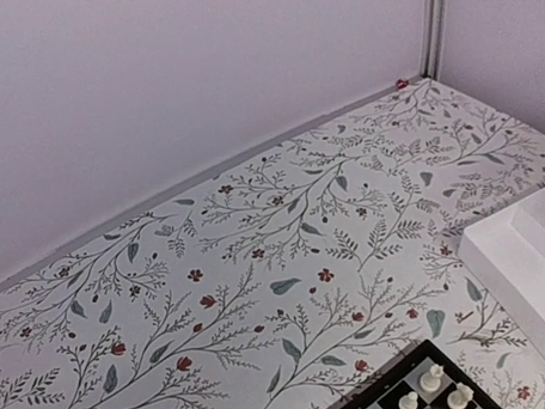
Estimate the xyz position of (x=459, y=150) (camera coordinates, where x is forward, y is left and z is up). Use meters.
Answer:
(0.571, -0.283, 0.085)

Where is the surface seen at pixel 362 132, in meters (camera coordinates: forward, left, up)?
(0.621, -0.141, 0.113)

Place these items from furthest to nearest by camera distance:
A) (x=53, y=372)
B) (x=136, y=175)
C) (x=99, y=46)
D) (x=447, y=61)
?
(x=447, y=61)
(x=136, y=175)
(x=99, y=46)
(x=53, y=372)

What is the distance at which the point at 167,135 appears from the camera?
0.53 m

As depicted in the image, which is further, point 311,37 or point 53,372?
point 311,37

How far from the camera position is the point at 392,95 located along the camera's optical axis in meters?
0.71

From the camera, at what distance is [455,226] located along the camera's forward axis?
46.0 cm

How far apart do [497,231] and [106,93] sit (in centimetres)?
49.2

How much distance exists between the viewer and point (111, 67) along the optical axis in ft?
1.43

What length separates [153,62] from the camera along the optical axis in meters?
0.47

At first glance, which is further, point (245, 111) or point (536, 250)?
point (245, 111)

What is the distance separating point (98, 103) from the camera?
1.469 ft

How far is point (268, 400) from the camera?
1.072 ft

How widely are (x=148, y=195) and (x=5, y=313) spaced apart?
25.4 centimetres

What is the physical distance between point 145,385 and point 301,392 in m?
0.15

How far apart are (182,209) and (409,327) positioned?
0.31 m

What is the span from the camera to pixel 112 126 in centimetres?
47.3

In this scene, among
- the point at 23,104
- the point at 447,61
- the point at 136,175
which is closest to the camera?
the point at 23,104

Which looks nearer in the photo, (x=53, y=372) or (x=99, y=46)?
(x=53, y=372)

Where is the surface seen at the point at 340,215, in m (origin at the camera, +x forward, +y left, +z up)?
(0.489, -0.082, -0.013)

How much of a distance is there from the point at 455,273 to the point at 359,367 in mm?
157

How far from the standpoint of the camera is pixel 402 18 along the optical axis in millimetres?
689

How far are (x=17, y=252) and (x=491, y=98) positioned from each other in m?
0.86
